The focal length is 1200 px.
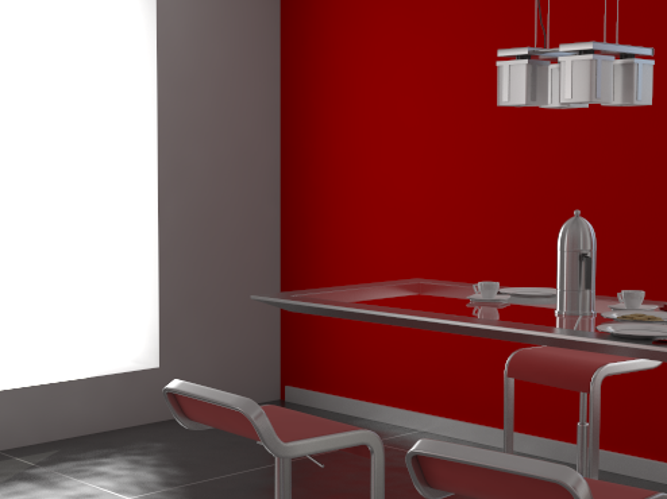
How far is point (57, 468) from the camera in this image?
5.47 m

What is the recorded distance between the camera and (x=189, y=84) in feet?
21.4

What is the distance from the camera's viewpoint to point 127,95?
21.5 ft

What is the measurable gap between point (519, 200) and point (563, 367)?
181cm

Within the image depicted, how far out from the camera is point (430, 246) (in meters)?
6.26

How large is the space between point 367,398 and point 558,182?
170 cm

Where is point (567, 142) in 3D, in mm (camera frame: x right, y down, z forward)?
(1084, -498, 5653)

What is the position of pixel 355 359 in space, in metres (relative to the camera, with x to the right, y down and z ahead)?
(0.12, 0.61, 6.68)

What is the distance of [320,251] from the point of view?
6828mm

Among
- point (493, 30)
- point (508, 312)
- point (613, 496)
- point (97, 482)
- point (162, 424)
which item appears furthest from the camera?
point (162, 424)

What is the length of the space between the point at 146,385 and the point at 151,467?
0.95 metres

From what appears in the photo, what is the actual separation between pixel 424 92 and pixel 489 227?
0.80m

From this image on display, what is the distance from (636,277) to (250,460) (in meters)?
1.96

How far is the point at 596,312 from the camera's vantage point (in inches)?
132

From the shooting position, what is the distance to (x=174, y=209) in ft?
21.3

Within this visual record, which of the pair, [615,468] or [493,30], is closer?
[615,468]

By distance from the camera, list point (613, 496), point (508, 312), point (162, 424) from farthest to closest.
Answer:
point (162, 424) > point (508, 312) > point (613, 496)

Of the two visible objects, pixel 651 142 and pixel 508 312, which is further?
pixel 651 142

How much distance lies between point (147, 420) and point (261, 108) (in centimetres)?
189

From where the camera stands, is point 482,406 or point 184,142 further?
point 184,142

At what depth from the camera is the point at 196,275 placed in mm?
6623

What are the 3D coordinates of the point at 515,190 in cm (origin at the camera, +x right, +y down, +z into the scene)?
(88, -28, 587)

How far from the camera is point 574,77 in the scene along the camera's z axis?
3.19 m
